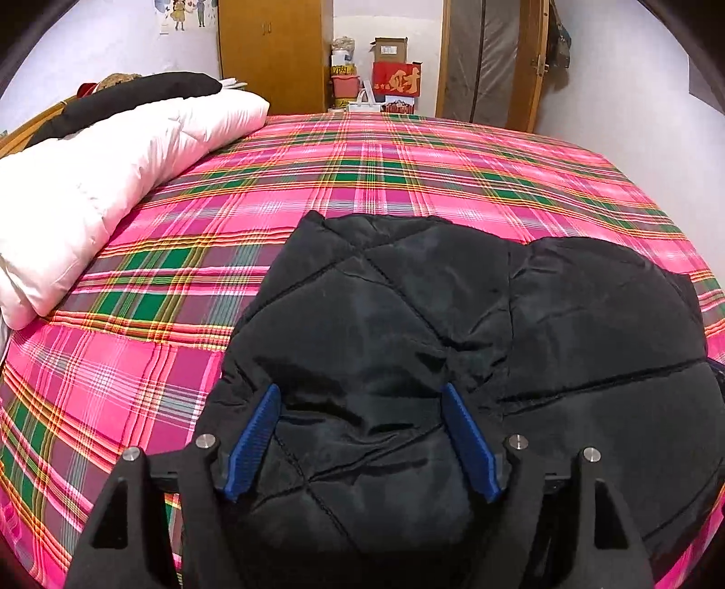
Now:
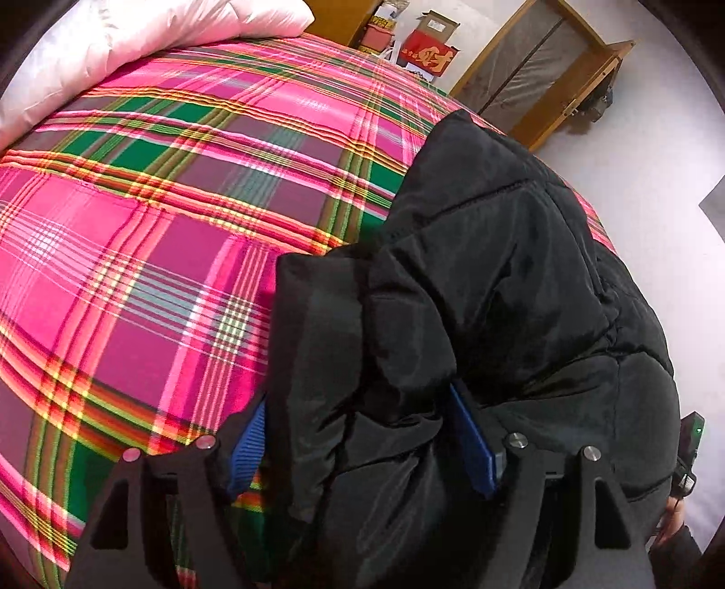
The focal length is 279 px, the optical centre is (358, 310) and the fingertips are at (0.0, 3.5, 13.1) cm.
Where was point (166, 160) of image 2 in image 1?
[166, 306]
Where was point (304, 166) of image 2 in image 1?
[259, 277]
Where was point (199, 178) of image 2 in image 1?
[189, 315]
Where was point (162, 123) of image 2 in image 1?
[158, 275]
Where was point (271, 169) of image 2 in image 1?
[235, 290]
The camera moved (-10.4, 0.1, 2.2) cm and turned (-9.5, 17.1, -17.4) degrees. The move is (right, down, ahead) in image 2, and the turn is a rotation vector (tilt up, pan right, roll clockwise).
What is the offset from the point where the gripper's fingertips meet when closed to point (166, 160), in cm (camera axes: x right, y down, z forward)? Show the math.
Match in image 1: (166, 306)
Lens distortion: large, but it mostly cancels out here
With the camera's turn undone = (166, 306) rotated by (9.5, -17.1, 17.4) degrees = (17, 155)
Shift in x = 17 − 166 = -149 px
Pixels from centre = 17 − 358 = -341 px
Depth = (focal length × move right − pixels from centre × move ahead) / shift = (279 × (-10.4) − (-341) × 2.2) / (-149) = (-2901.6 − (-750.2)) / (-149) = -2151.4 / (-149) = 14.4 cm
Right of the camera ≈ -13.9 cm
Down from the camera ≈ -10.9 cm
Offset = (right, down, depth) − fingertips = (-13.9, -10.9, 14.4) − (0.0, 3.5, 13.1) = (-13.9, -14.4, 1.3) cm
If I closed now, would that point be between the fingertips? no
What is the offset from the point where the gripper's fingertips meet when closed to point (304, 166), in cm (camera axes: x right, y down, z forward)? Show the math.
Match in image 1: (259, 277)
Lens distortion: large, but it mostly cancels out here
With the camera's turn undone = (259, 277) rotated by (9.5, -17.1, 17.4) degrees = (171, 170)
Shift in x = 171 − 304 = -133 px
Pixels from centre = 171 − 358 = -187 px
Depth = (focal length × move right − pixels from centre × move ahead) / shift = (279 × (-10.4) − (-187) × 2.2) / (-133) = (-2901.6 − (-411.4)) / (-133) = -2490.2 / (-133) = 18.7 cm
Right of the camera ≈ -4.0 cm
Down from the camera ≈ -10.9 cm
Offset = (right, down, depth) − fingertips = (-4.0, -10.9, 18.7) − (0.0, 3.5, 13.1) = (-4.0, -14.4, 5.6) cm
If I closed now, would that point be between the fingertips? no
